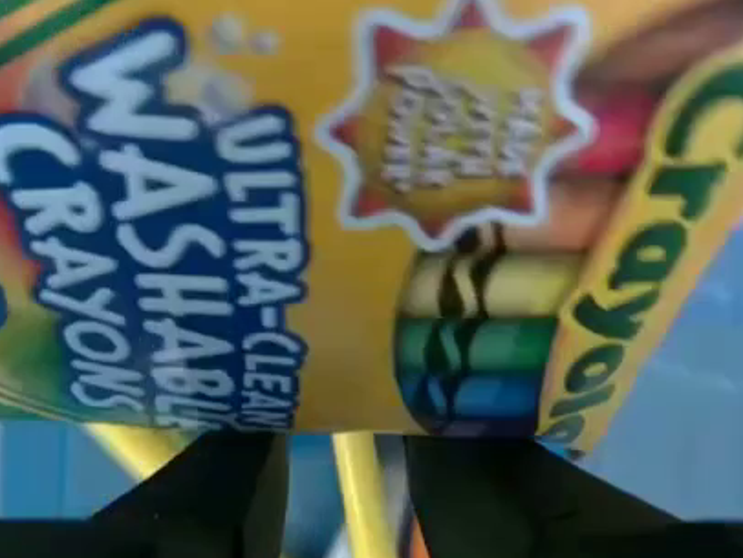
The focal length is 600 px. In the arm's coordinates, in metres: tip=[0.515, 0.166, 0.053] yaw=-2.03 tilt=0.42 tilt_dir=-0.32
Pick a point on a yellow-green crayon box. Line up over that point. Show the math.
Yellow-green crayon box: pixel (304, 187)
Where the gripper would land: (348, 400)
Gap right in the image ≈ -0.006 m
Gap up in the image ≈ 0.025 m
Image right, in the arm's axes = (cos(yaw), sin(yaw)) = (cos(-2.03), sin(-2.03)) = (-0.443, -0.896)
Image up, in the arm's axes = (-sin(yaw), cos(yaw)) = (0.896, -0.443)
Move = gap right × image right + gap up × image up = -0.006 × (-0.443, -0.896) + 0.025 × (0.896, -0.443) = (0.025, -0.006) m
New position = tip + move = (0.515, 0.166) + (0.025, -0.006) = (0.540, 0.160) m
Length of the move = √(0.025² + (-0.006)²) = 0.026 m
Already lined up (within 0.02 m)? 0.026 ≥ 0.02, so no
